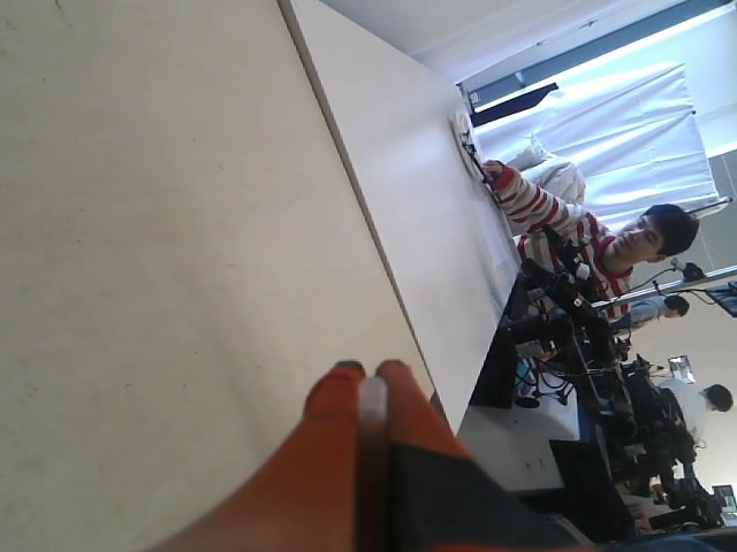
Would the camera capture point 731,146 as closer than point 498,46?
No

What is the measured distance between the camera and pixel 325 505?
67 millimetres

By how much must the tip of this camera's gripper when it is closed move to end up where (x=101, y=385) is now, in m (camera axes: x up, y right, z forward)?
(-0.051, -0.162, 0.228)

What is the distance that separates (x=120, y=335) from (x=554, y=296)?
130.2 centimetres

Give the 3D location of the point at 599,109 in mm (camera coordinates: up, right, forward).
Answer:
(874, 1449, 3551)

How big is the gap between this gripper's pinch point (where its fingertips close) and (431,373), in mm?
780

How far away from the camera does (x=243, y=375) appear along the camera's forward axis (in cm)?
47.1

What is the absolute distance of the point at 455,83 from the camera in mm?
2152

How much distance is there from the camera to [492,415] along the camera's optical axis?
1731 mm

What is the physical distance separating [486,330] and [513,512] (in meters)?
1.279

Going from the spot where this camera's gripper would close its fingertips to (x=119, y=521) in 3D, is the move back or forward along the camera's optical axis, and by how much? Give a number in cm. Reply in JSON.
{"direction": "forward", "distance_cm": 20.9}

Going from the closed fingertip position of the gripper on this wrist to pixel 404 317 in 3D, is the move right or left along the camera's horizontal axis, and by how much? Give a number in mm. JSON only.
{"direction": "right", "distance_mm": 57}

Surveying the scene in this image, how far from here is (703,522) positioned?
1604 mm

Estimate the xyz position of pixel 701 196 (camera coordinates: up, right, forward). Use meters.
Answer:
(0.326, 2.017, 3.442)

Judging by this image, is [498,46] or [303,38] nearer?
[303,38]

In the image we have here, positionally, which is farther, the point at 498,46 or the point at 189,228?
the point at 498,46

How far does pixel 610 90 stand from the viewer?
11.595 ft

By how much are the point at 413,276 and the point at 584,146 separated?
3019 mm

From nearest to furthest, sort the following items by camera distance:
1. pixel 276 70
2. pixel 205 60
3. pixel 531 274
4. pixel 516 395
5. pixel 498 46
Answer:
pixel 205 60 → pixel 276 70 → pixel 531 274 → pixel 516 395 → pixel 498 46

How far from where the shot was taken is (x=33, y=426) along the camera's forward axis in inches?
11.92

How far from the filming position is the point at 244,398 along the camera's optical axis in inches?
18.19

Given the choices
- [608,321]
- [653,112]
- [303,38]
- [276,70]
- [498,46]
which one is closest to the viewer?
[276,70]

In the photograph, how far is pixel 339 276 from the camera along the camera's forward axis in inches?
27.59

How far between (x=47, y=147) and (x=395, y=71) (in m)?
1.094

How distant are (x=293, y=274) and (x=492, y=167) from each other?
145.7 centimetres

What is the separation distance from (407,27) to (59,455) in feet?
4.504

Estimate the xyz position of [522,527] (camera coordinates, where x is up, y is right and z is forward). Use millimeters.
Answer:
(-31, 18, 64)
